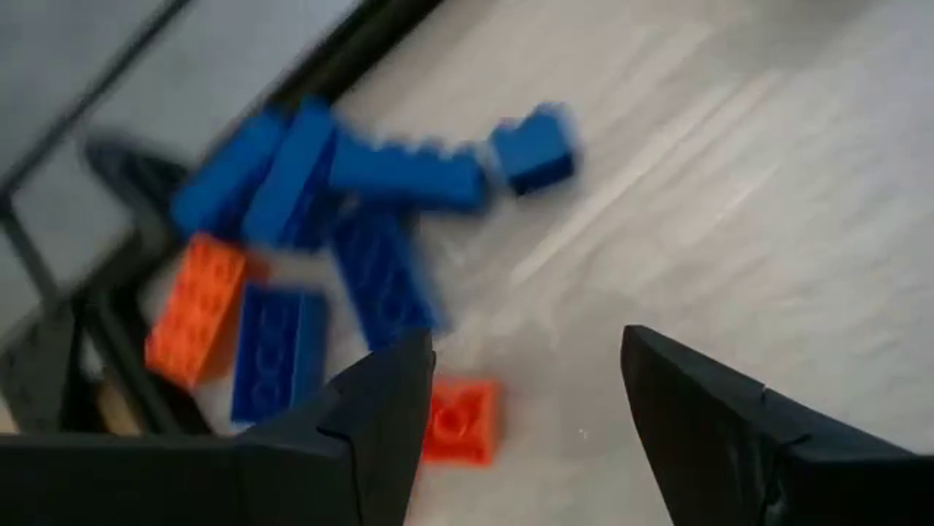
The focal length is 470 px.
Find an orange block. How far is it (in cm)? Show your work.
Position in the image: (461, 433)
Edges: (458, 464), (466, 379)
Span in pixels = sqrt((466 - 458)^2 + (464 - 379)^2) = 85 px
Actual span ≈ 3.4 cm
Distance from the camera = focal length * actual span / span in pixels = 470 * 3.4 / 85 = 18.8 cm
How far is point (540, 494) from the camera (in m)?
0.199
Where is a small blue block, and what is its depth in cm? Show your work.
Position in the image: (283, 314)
Edges: (238, 352), (322, 361)
Span in pixels = sqrt((322 - 238)^2 + (361 - 352)^2) = 84 px
Actual span ≈ 3.8 cm
Distance from the camera = focal length * actual span / span in pixels = 470 * 3.8 / 84 = 21.3 cm
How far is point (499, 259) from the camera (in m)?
0.214
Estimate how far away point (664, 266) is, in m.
0.197
